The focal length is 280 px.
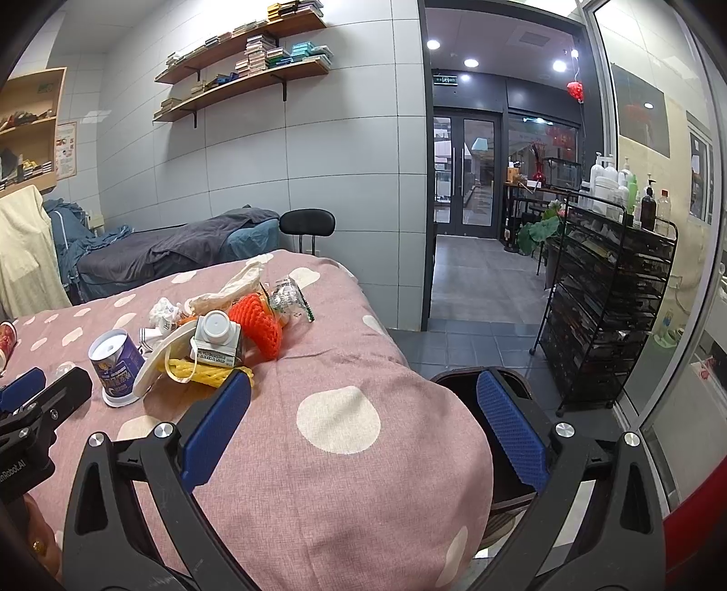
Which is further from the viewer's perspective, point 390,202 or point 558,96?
point 558,96

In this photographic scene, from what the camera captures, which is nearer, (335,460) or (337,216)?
(335,460)

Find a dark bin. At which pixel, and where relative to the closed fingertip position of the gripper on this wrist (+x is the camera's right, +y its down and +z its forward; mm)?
(450, 375), offset (169, 125, 392)

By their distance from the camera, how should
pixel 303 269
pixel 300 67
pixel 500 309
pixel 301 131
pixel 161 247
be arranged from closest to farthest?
pixel 303 269
pixel 161 247
pixel 300 67
pixel 301 131
pixel 500 309

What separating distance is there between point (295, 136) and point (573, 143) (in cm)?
464.0

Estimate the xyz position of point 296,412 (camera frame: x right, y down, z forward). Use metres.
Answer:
(-0.056, 0.097, 0.210)

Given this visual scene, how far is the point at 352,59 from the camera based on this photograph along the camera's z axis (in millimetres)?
1061

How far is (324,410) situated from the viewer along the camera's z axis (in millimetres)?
212

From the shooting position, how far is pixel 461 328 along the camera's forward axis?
5.440 ft

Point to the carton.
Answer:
[216, 337]

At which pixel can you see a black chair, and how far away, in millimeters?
(307, 223), 1341 millimeters

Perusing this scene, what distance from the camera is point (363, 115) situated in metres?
1.194

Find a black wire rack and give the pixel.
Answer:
(605,318)

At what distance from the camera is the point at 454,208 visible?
426.1 centimetres

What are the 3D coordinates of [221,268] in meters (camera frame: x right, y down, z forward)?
(-0.337, -0.061, 0.595)

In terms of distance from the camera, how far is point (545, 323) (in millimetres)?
1269

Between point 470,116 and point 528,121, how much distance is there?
1.000m

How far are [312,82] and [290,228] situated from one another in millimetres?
825

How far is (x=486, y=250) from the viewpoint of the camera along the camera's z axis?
3.670 meters

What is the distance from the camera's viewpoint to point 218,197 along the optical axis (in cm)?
153.7

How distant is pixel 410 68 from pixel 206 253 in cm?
126.6
